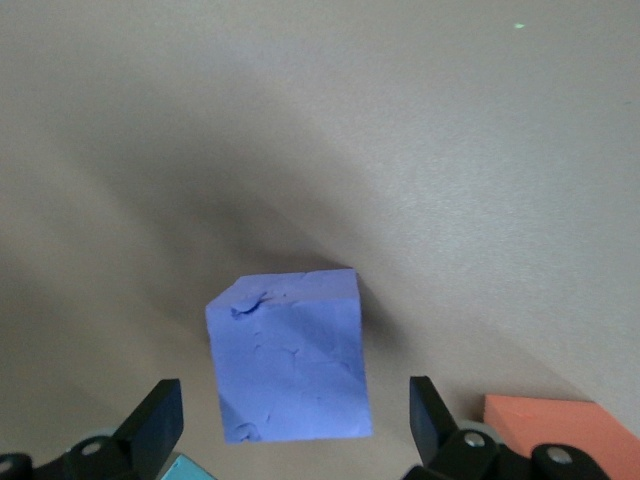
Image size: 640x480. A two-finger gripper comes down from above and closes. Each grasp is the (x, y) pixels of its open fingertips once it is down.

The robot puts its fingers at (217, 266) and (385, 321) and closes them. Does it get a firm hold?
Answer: Yes

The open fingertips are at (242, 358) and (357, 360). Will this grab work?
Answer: No

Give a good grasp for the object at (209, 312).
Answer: [[207, 355], [394, 363]]

